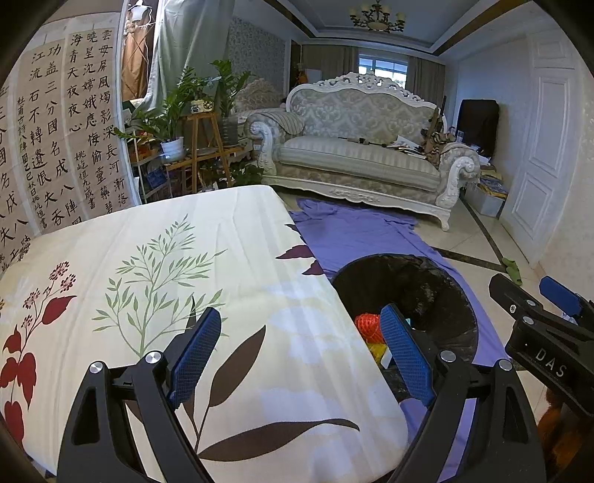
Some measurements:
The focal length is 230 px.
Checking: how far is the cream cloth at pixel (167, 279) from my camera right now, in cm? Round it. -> I'd estimate 25 cm.
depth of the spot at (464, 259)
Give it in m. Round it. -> About 1.32 m from the camera.
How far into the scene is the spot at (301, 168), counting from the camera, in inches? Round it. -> Approximately 67 in.
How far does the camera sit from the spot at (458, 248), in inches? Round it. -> 56 in, roughly.
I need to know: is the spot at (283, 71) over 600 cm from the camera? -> No.
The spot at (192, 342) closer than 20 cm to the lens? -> Yes.
